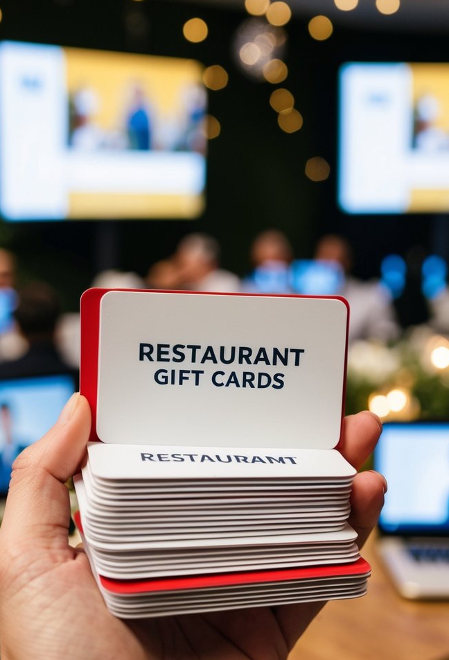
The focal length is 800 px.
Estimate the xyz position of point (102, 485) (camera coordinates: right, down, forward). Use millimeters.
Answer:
(-123, 156, 796)

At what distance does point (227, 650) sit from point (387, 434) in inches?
34.8

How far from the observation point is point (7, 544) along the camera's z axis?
2.97ft

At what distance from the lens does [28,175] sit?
595 centimetres

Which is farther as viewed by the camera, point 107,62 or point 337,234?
point 337,234

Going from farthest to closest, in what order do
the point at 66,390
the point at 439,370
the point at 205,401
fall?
the point at 439,370, the point at 66,390, the point at 205,401

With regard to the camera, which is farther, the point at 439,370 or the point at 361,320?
the point at 361,320

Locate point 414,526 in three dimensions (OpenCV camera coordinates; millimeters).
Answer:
(424, 439, 1765)

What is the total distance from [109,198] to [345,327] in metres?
5.61

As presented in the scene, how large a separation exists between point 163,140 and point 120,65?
638mm

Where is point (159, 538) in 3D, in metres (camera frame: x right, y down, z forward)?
(-0.07, 0.21, 0.81)

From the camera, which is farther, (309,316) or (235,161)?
(235,161)

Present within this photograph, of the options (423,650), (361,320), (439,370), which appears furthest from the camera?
(361,320)

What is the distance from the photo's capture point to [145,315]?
0.89 m

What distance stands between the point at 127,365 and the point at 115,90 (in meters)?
5.64

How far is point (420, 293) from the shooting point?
6.01m

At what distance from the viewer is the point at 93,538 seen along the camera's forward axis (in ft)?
2.64

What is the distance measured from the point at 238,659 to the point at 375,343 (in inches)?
77.9

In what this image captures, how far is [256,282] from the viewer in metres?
5.85

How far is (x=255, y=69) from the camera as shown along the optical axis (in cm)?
670

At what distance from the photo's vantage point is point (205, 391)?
35.8 inches

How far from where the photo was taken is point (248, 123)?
24.4 ft

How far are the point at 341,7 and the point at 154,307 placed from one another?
6906 mm
